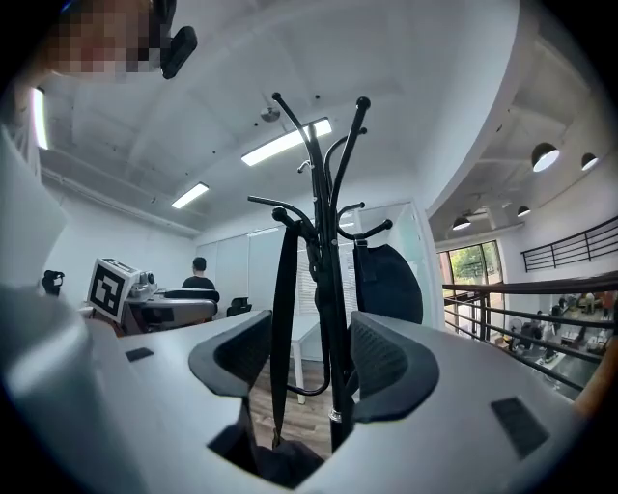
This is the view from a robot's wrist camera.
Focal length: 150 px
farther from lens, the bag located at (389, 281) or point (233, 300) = point (233, 300)
